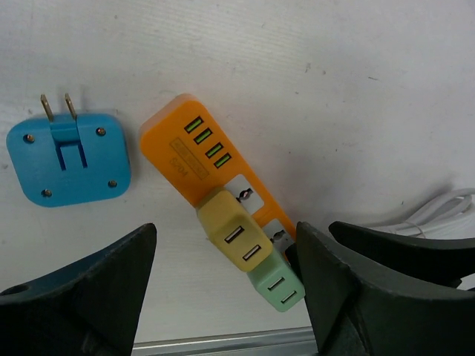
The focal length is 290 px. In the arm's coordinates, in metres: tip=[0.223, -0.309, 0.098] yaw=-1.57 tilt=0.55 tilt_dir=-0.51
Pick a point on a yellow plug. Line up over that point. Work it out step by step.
Yellow plug: pixel (231, 229)
Where the gripper would land: (214, 204)
Gap right in the picture ~ 0.006 m
Gap up in the picture ~ -0.009 m
Picture right, in the arm's axes = (cos(yaw), sin(yaw)) = (cos(-1.57), sin(-1.57)) = (0.001, -1.000)
Picture up, in the arm's axes = (-sin(yaw), cos(yaw)) = (1.000, 0.001)
Move = gap right * picture right + gap up * picture up = 0.006 * (0.001, -1.000) + (-0.009) * (1.000, 0.001) = (-0.009, -0.006) m
New position = tip + move = (0.223, -0.309) + (-0.009, -0.006) = (0.214, -0.315) m
Distance to move = sqrt((-0.009)**2 + (-0.006)**2) = 0.011 m
Already lined up (within 0.02 m)? 0.011 < 0.02, so yes
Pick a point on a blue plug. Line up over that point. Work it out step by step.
Blue plug: pixel (70, 159)
Where the gripper would land: (214, 204)
Gap right in the picture ~ -0.083 m
Gap up in the picture ~ 0.023 m
Picture right, in the arm's axes = (cos(yaw), sin(yaw)) = (cos(-1.57), sin(-1.57)) = (0.001, -1.000)
Picture up, in the arm's axes = (-sin(yaw), cos(yaw)) = (1.000, 0.001)
Move = gap right * picture right + gap up * picture up = -0.083 * (0.001, -1.000) + 0.023 * (1.000, 0.001) = (0.023, 0.083) m
New position = tip + move = (0.223, -0.309) + (0.023, 0.083) = (0.246, -0.226) m
Distance to move = sqrt(0.023**2 + 0.083**2) = 0.086 m
Already lined up (within 0.02 m)? 0.086 >= 0.02, so no
